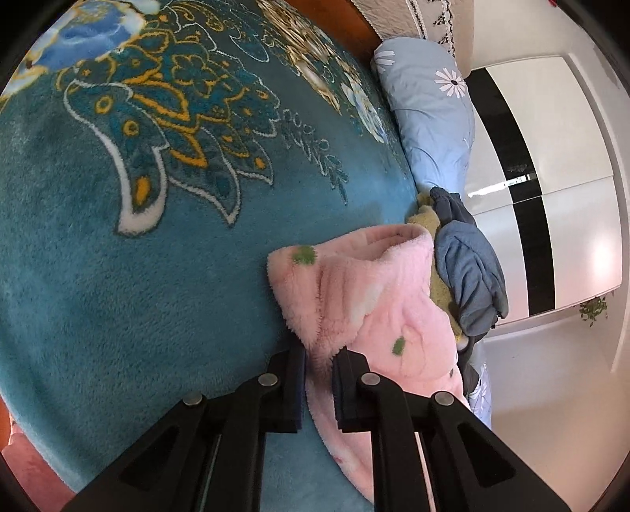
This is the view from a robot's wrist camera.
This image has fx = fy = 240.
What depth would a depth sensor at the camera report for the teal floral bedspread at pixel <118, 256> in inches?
Approximately 2.3 inches.

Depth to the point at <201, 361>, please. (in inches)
3.0 inches or so.

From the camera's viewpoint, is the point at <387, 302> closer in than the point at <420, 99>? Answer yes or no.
yes

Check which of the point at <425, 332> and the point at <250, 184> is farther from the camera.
The point at <425, 332> sits farther back.

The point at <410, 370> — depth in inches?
The point at <410, 370> sits about 5.0 inches away.

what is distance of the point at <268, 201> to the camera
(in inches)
Close to 4.9 inches.

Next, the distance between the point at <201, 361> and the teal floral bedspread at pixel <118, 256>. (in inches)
roughly 1.8 inches

